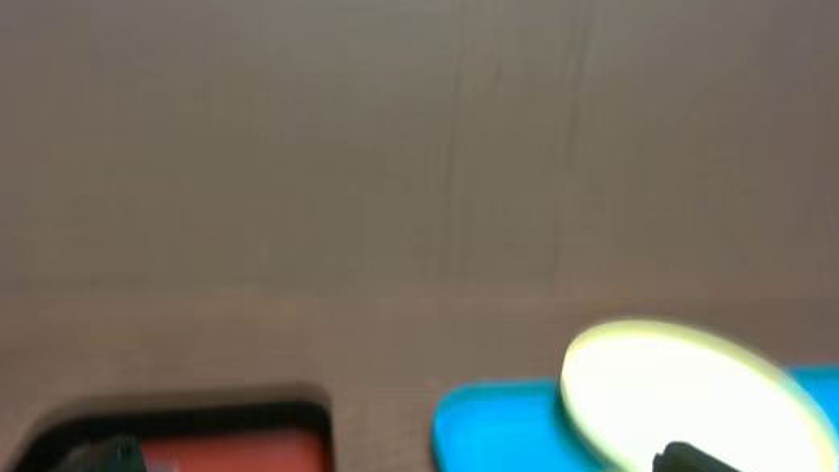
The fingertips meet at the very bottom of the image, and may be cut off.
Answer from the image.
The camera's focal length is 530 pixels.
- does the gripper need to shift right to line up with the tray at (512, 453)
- Yes.
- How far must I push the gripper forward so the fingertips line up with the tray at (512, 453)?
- The tray at (512, 453): 20.9 cm.
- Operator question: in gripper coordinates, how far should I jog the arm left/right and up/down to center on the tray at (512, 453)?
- Shift 8.0 cm to the right and 20.2 cm down.
